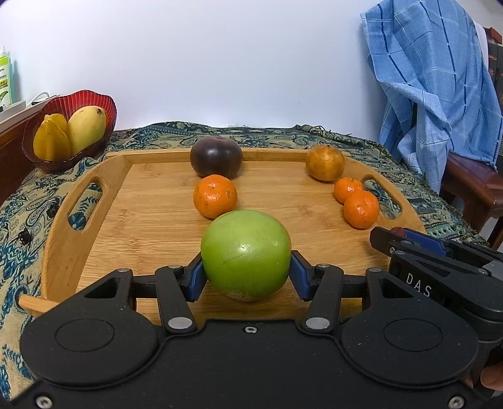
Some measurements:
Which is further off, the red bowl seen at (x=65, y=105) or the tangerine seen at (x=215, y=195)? the red bowl
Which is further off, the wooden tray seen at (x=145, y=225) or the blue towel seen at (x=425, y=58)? the blue towel
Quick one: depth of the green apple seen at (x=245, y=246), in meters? 0.116 m
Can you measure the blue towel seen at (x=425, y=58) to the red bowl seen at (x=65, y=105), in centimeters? 92.1 cm
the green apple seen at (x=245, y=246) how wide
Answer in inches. 1.9 in
